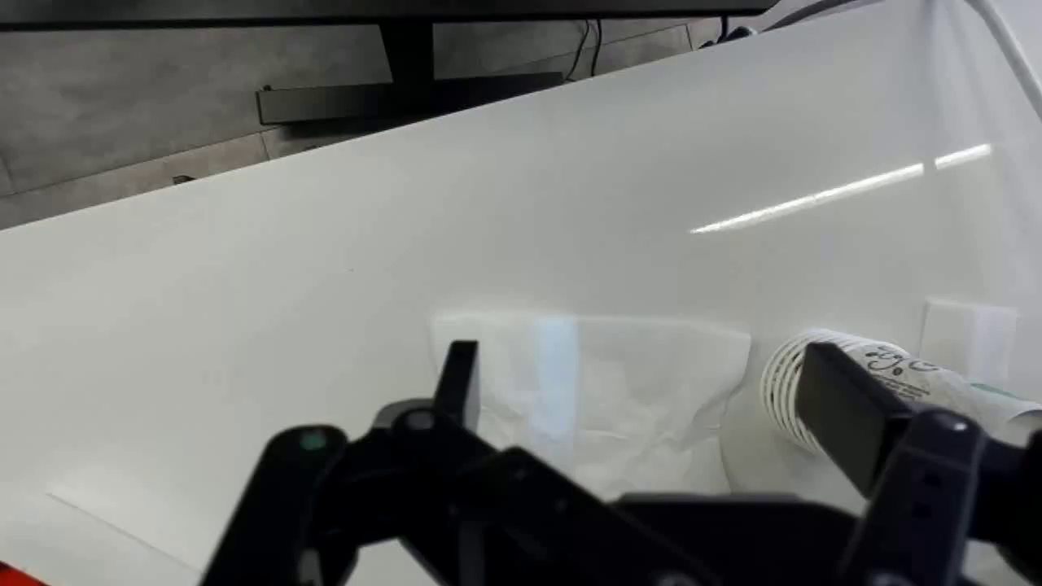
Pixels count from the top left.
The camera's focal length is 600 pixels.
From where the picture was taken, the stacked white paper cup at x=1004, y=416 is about 28.7 cm away.
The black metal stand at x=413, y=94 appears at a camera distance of 114.1 cm.
